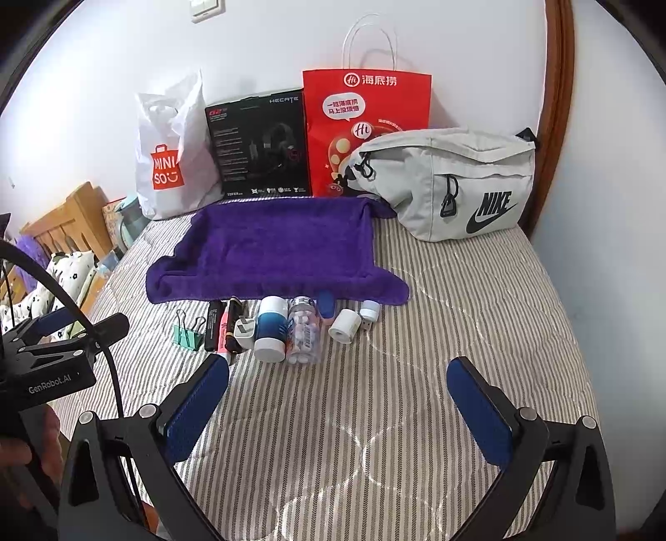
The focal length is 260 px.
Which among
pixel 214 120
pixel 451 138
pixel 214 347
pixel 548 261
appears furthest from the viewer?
pixel 548 261

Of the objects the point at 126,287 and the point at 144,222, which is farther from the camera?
the point at 144,222

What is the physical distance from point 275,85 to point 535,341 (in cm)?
64.6

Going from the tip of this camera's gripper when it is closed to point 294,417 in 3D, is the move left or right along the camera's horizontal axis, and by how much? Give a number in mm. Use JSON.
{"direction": "left", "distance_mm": 47}

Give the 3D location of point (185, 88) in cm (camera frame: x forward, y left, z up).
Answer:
(37.8, 35.1, 44.8)

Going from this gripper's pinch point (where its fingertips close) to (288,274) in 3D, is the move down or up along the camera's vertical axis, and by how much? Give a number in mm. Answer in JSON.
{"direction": "up", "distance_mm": 50}

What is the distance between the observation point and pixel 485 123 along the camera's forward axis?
0.44 metres

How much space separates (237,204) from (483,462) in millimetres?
567

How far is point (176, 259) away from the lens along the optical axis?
0.36 m

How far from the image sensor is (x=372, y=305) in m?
0.31

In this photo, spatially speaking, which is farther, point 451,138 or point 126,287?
point 126,287

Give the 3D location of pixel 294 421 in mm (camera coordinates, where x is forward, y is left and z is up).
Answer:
(235, 45, -143)

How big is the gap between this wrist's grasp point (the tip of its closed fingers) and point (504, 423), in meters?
0.09

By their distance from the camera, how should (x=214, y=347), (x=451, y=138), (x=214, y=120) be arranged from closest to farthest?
(x=214, y=347) → (x=451, y=138) → (x=214, y=120)

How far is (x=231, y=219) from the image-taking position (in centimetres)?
46.8

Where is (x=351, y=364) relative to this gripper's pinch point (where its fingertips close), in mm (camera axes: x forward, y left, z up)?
(151, -13, -56)

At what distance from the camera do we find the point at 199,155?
43.7 cm

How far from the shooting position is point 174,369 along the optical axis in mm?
270

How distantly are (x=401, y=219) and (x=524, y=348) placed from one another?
0.29 metres

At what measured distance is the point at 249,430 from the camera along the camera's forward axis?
0.742ft

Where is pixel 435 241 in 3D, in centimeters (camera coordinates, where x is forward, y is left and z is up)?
(41.1, -16.5, 7.1)

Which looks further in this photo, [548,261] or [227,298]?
[548,261]

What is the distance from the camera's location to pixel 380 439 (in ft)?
0.72

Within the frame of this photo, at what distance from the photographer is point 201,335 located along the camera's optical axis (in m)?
0.31

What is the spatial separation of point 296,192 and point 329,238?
18.1 centimetres

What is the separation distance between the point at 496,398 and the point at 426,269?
32.3cm

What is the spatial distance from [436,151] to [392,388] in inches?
12.84
